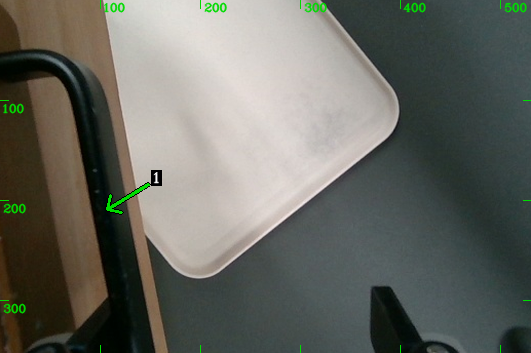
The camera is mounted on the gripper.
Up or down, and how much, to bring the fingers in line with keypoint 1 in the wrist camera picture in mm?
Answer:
up by 41 millimetres
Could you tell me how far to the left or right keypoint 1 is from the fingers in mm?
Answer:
left by 42 millimetres
